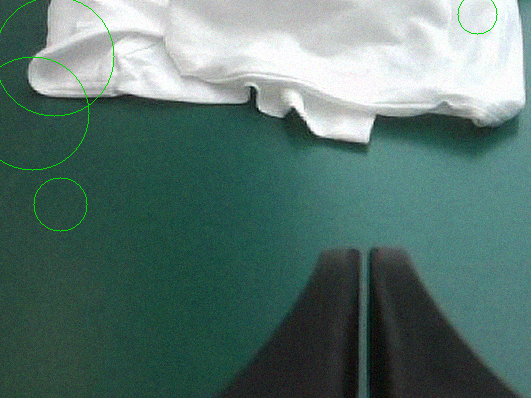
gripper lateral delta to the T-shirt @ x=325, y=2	left 20 mm
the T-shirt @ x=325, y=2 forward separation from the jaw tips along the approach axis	293 mm
